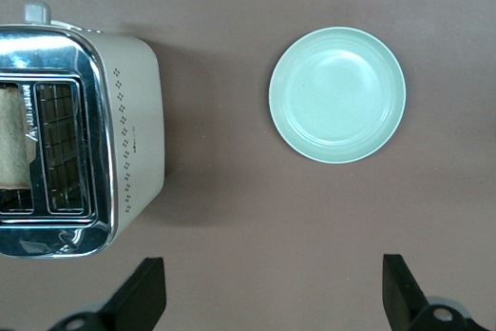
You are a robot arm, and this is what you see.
From the viewpoint of this photo, the tan bread slice near column 12, row 148 is 37.4 centimetres away.
Weighing the plate near column 337, row 87 against the toaster for camera distance, the nearer is the toaster.
The true width of the plate near column 337, row 87 is 19.9 centimetres.
